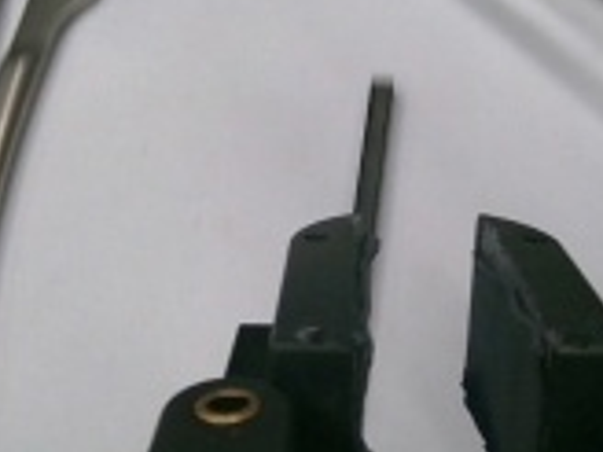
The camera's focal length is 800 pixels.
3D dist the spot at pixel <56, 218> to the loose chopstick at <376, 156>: 8.3 cm
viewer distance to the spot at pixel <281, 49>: 22.7 cm
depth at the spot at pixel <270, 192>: 20.1 cm
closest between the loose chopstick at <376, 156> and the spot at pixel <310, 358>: The spot at pixel <310, 358>
